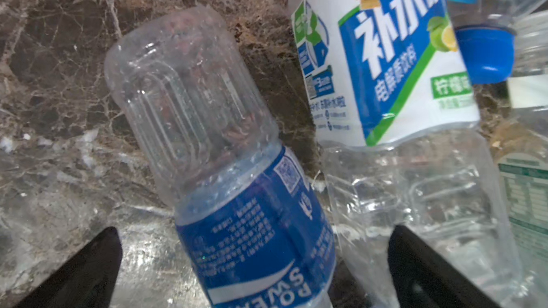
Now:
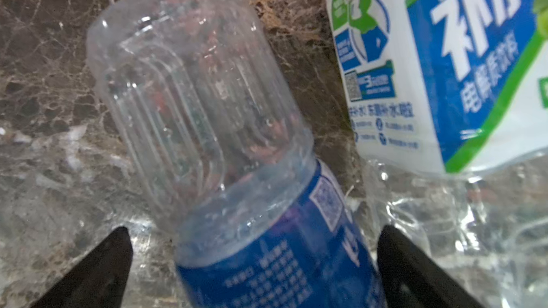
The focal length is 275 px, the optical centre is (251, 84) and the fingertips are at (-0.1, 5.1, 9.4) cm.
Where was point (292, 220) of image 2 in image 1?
[260, 184]
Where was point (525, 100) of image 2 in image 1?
[421, 93]
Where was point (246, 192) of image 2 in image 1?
[226, 165]
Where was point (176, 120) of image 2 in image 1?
[174, 116]
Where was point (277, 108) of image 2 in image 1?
[249, 105]
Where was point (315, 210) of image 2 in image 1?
[277, 178]
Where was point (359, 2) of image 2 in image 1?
[310, 22]
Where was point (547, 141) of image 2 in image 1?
[437, 121]
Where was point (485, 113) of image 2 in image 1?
[391, 102]
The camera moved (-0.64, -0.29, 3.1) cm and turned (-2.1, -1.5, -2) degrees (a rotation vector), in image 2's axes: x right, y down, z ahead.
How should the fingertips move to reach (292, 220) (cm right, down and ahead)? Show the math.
Same point in image 1: (260, 184)
Lens distortion: small
With the camera's turn undone = (260, 184) rotated by (2.1, 1.5, 2) degrees = (264, 173)
Shift in y = 173 - 220 = -47 px
Pixels from centre = 173 - 84 = 89 px
Depth = (focal length * move down - pixels from centre * move ahead) / shift = (275 * (-0.29) - 89 * 3.1) / (-47) = (-79.75 - 275.9) / (-47) = -355.65 / (-47) = 7.6 cm
Right of the camera: about 1.1 cm
Down from the camera: about 3.5 cm
From the fingertips = (right, down, depth) - fingertips = (1.1, 3.5, 7.6) - (-0.1, 5.1, 9.4) = (1.2, -1.6, -1.8) cm
Between the fingers? no
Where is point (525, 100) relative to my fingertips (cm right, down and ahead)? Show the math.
Same point in image 1: (421, 93)
Lens distortion: small
With the camera's turn undone = (421, 93) rotated by (2.1, 1.5, 2) degrees = (431, 89)
Shift in x = 431 - 525 = -94 px
Pixels from centre = 431 - 251 = 180 px
Depth = (focal length * move right - pixels from centre * move ahead) / shift = (275 * (-0.64) - 180 * 3.1) / (-94) = (-176 - 558) / (-94) = -734 / (-94) = 7.8 cm
Right of the camera = (x - centre x) * depth / focal length = (525 - 251) * 7.8 / 275 = 7.8 cm
Down from the camera = (y - centre y) * depth / focal length = (100 - 84) * 7.8 / 275 = 0.5 cm
From the fingertips = (right, down, depth) - fingertips = (7.8, 0.5, 7.8) - (-0.1, 5.1, 9.4) = (7.9, -4.6, -1.6) cm
Between the fingers? no
